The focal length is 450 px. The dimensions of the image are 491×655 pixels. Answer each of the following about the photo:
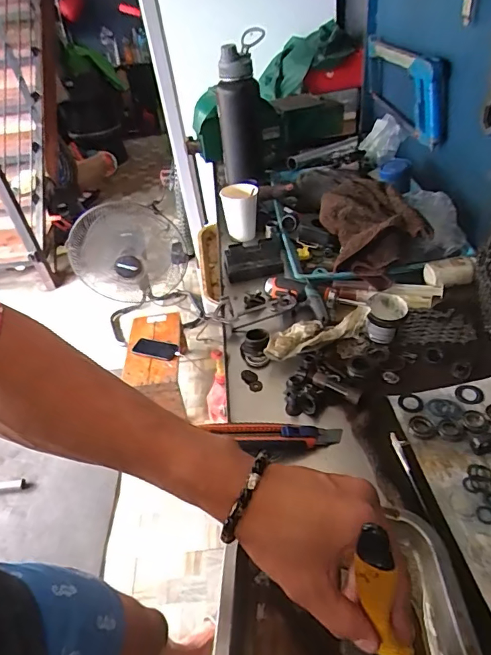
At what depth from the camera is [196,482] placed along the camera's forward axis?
0.304 m

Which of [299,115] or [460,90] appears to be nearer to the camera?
[460,90]

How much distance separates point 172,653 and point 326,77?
1474mm

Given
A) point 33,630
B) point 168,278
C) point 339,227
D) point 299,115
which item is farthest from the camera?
point 168,278

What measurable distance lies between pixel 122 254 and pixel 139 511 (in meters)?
1.035

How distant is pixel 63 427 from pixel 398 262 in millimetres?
570

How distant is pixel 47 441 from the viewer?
0.321 m

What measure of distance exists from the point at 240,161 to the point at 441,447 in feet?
2.679

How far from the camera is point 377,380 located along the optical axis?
564mm

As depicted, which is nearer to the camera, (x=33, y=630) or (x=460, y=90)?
(x=33, y=630)

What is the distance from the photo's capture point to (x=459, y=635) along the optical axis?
0.322 meters

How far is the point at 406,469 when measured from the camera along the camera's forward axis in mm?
471

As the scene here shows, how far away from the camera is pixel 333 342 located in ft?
2.031

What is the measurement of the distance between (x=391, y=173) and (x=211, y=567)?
113.3 cm

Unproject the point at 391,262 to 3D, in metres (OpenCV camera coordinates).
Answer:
(0.223, -0.099, 0.688)

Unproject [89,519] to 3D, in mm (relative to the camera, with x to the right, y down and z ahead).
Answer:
(-514, 631, 1483)

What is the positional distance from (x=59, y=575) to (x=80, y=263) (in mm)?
1869

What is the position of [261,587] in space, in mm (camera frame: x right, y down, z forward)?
(14, 227, 393)

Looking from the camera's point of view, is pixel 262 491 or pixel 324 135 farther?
pixel 324 135

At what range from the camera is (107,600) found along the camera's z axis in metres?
0.595

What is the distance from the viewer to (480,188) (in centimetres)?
72.9

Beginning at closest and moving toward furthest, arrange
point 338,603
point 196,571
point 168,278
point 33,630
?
1. point 338,603
2. point 33,630
3. point 196,571
4. point 168,278

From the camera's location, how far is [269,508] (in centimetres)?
29.2
